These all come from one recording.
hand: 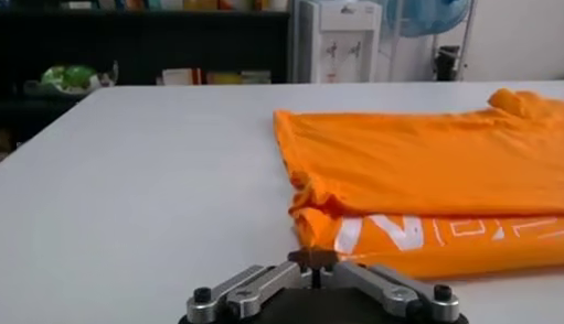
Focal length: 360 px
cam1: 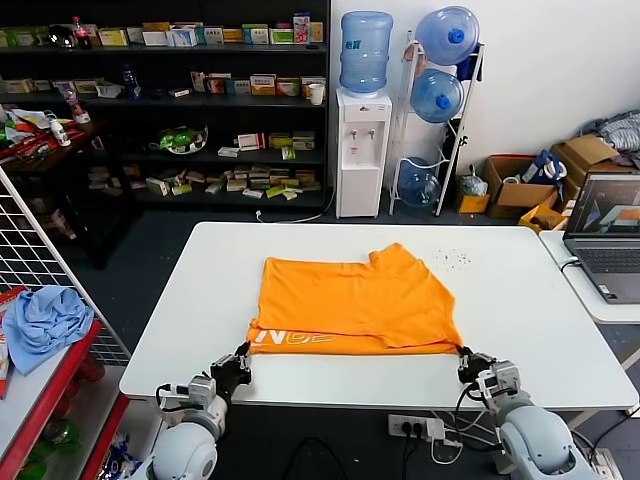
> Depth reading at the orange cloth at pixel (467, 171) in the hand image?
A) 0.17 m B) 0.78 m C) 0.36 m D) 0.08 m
C)
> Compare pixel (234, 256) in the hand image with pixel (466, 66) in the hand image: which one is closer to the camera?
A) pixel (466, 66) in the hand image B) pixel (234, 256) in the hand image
B)
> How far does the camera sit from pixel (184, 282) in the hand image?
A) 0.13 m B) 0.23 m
B)
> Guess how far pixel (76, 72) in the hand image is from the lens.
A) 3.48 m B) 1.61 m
B)
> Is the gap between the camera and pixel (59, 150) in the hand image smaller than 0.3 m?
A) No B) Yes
A)
